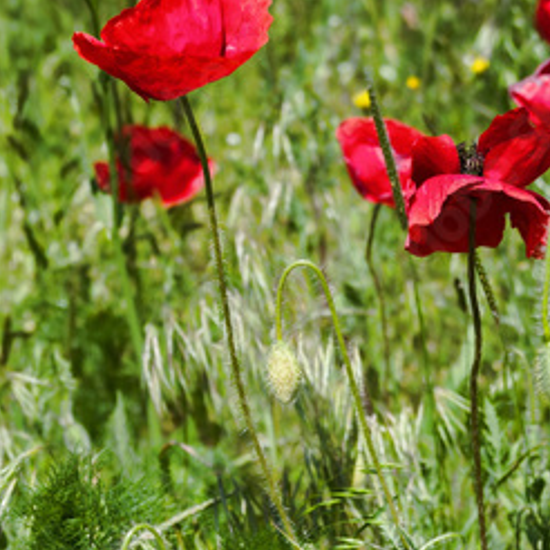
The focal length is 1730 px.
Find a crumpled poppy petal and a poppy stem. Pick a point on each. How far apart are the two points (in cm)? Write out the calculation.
Crumpled poppy petal: pixel (182, 34), depth: about 57.6 cm
Poppy stem: pixel (477, 463), depth: about 56.2 cm
Offset across the image: about 17.2 cm
Depth offset = 57.6 - 56.2 = 1.4 cm
Distance = sqrt(offset across the image^2 + depth offset^2) = sqrt(17.2^2 + 1.4^2) = 17.3 cm
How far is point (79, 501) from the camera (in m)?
0.61
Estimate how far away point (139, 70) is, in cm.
56.6
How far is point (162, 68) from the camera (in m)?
0.57
